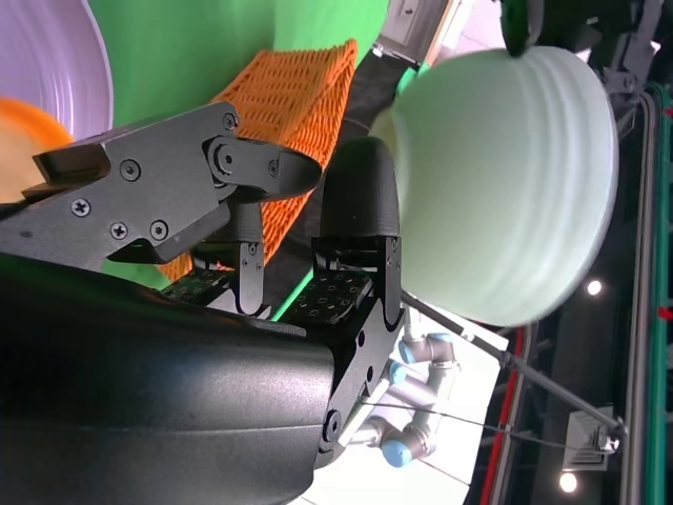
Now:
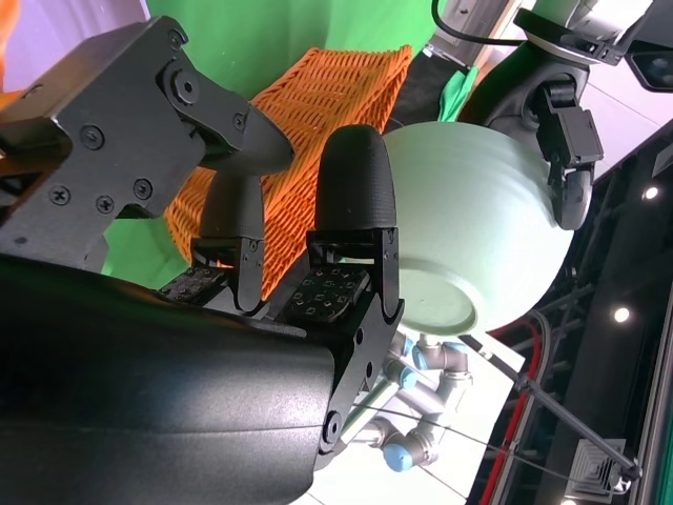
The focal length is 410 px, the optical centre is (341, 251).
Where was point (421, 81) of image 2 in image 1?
[374, 80]
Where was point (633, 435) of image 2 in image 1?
[619, 399]
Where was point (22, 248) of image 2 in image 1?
on the gripper
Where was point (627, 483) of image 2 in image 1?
[615, 442]
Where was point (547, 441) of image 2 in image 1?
[540, 419]
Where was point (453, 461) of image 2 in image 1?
[452, 452]
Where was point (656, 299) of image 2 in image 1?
[624, 268]
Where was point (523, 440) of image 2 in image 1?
[517, 422]
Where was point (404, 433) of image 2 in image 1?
[400, 429]
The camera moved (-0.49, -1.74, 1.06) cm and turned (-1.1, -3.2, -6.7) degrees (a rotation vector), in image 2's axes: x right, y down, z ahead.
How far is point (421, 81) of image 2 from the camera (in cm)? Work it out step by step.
In image 1: (374, 80)
Lens distortion: small
Corrected for the turn = (374, 80) rotated by (1.1, 3.2, 6.7) degrees = (418, 76)
Disparity in y = 76 − 81 = -5 px, too small to triangulate
Depth ≈ 123.2 cm
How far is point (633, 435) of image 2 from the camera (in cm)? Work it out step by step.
In image 1: (619, 399)
Lens distortion: small
Corrected for the turn = (619, 399) rotated by (1.1, 3.2, 6.7) degrees = (632, 429)
Disparity in y = 429 − 435 = -6 px, too small to triangulate
Depth ≈ 264.1 cm
